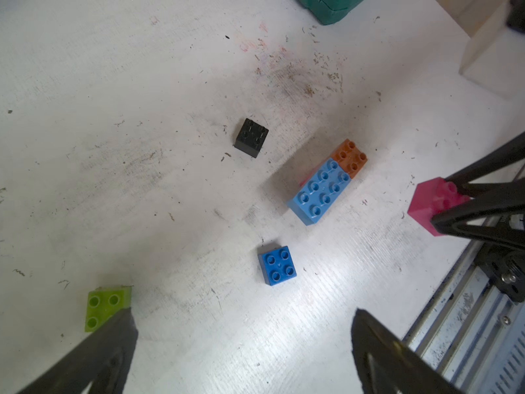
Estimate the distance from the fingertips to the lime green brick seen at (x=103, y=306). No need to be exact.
7 inches.

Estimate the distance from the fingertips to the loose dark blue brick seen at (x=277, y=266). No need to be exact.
6 inches.

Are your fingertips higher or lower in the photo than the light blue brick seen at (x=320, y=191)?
Lower.

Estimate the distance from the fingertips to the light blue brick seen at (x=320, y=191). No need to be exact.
6 inches.

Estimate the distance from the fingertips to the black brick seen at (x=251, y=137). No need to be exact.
8 inches.

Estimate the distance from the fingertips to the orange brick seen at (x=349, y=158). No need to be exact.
8 inches.

